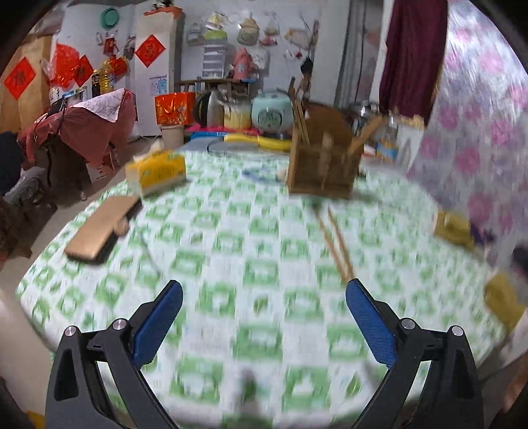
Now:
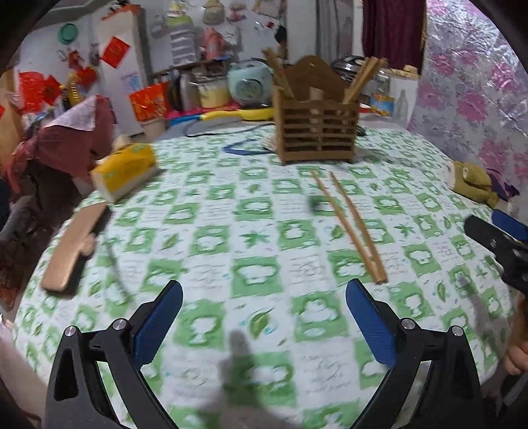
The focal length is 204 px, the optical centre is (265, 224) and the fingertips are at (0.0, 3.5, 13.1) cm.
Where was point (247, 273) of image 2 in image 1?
[254, 270]
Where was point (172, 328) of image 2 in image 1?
[195, 297]
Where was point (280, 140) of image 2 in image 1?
[292, 175]
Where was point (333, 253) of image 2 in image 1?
[320, 267]
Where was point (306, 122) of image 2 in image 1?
[314, 164]
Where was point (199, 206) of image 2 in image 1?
[220, 216]
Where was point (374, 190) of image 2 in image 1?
[361, 226]
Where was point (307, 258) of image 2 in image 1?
[300, 267]
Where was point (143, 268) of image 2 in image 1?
[171, 254]
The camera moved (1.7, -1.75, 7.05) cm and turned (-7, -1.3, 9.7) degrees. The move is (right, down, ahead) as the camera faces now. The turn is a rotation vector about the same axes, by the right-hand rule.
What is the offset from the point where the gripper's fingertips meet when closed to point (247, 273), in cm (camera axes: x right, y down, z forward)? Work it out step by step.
In image 1: (254, 270)
Lens distortion: small
With the camera's turn undone = (254, 270) rotated by (7, 1.3, -9.7) degrees = (264, 245)
Parallax in y = 245 - 273 = -28 px
Pixels from centre = 245 - 224 = 21 px
Depth = (focal length * move down - pixels from centre * move ahead) / parallax = (204 * (-1.75) - 21 * 7.05) / (-28) = (-357 - 148.05) / (-28) = -505.05 / (-28) = 18.0 cm
Right of the camera = (x - centre x) * depth / focal length = (247 - 265) * 18.0 / 204 = -1.6 cm
Down from the camera = (y - centre y) * depth / focal length = (273 - 224) * 18.0 / 204 = 4.3 cm
Offset = (right, down, depth) - fingertips = (-1.6, 4.3, 18.0) - (0.0, 3.5, 13.1) = (-1.6, 0.8, 4.9) cm
Is that point where the fingertips would close? no
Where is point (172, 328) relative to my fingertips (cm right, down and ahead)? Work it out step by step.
In image 1: (195, 297)
Lens distortion: too large to triangulate
Estimated depth ≈ 13.7 cm
Right of the camera ≈ -7.5 cm
Down from the camera ≈ 8.4 cm
Offset = (right, down, depth) - fingertips = (-7.5, 8.4, 13.7) - (0.0, 3.5, 13.1) = (-7.5, 4.9, 0.6) cm
Is that point where the fingertips would close? no
